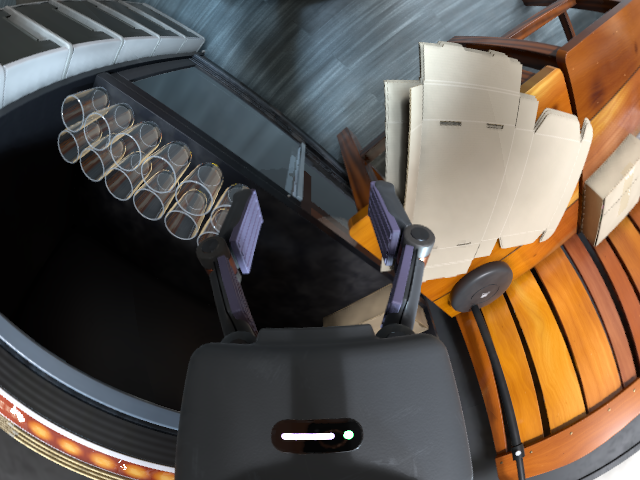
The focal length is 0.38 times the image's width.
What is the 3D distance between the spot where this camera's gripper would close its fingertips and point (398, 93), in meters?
0.194

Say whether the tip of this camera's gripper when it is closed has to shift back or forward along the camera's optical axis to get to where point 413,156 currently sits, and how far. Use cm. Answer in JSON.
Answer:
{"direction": "forward", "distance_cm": 12.0}

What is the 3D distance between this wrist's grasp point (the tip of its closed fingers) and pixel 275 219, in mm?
253

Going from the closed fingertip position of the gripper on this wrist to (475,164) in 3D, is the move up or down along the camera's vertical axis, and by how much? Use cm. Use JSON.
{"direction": "up", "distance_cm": 9.0}

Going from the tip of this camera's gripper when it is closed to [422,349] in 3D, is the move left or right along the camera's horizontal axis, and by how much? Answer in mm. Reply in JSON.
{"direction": "right", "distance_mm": 28}

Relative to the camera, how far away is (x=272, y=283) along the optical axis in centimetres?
49.3

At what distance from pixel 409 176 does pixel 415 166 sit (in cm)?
2.1

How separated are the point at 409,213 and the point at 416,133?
11.6 cm

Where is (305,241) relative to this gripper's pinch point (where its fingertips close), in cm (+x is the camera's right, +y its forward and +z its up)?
(-2.2, 27.8, -1.9)

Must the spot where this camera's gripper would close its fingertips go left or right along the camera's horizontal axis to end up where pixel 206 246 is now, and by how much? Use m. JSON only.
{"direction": "left", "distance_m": 0.047}

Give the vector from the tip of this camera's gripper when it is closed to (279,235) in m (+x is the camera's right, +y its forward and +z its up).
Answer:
(-0.065, 0.267, -0.009)

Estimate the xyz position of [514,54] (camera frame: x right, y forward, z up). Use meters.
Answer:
(0.394, 0.268, 0.376)

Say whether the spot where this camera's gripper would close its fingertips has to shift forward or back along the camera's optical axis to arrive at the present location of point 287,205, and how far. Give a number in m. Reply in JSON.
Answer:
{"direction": "forward", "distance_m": 0.228}

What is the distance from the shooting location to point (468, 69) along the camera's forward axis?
19.3 centimetres

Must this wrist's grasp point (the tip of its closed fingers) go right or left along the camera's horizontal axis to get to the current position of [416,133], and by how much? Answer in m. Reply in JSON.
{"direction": "right", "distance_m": 0.113}

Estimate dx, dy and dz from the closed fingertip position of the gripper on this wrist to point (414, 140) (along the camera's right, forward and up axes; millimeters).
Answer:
(110, 107, 96)

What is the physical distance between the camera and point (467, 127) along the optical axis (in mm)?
245

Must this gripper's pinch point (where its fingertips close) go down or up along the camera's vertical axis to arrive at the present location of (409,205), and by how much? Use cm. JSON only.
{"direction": "up", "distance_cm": 3.0}

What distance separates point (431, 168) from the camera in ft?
0.946
